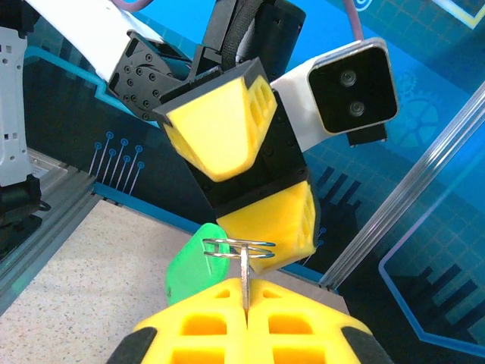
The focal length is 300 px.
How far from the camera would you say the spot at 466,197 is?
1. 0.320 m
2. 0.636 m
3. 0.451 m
2
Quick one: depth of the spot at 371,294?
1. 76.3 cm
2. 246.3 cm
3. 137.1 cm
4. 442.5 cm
1
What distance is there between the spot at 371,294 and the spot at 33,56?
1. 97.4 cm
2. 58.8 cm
1
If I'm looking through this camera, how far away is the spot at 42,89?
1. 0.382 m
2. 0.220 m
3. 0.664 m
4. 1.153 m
3
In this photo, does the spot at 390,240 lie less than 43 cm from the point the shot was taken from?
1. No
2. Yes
1
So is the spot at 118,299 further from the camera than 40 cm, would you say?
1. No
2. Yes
2
